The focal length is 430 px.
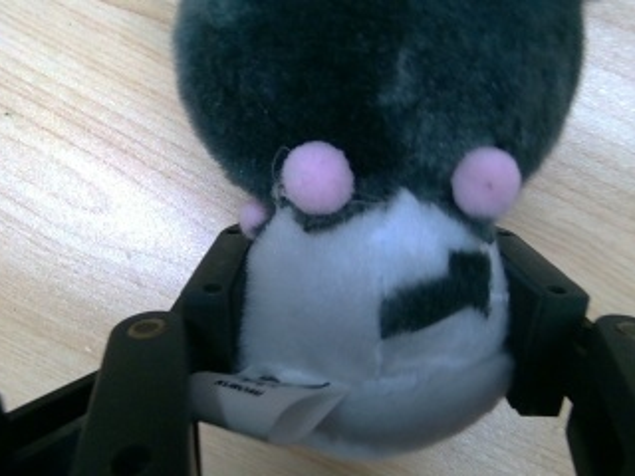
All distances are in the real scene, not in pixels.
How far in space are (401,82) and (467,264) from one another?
3.0 cm

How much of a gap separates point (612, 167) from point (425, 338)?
7.4 cm

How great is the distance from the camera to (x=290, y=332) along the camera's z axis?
0.233 ft

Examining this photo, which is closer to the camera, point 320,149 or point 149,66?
point 320,149

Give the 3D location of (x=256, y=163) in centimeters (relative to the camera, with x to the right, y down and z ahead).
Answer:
(-1.0, -1.2, 7.0)

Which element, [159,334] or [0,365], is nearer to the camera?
[159,334]

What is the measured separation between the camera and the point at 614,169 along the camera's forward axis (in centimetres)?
10.4

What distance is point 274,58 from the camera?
0.207 ft

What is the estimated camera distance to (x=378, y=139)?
0.064 meters

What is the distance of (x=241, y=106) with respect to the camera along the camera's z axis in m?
0.066

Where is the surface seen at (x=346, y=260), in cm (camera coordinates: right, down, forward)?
(0.4, 0.4, 6.6)

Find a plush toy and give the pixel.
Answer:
(374, 246)

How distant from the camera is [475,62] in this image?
0.062 metres

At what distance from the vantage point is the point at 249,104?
6.6 cm

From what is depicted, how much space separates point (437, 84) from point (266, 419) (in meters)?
0.054

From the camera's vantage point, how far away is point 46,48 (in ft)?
0.365

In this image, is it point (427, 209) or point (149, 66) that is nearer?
point (427, 209)

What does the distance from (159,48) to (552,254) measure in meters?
0.112
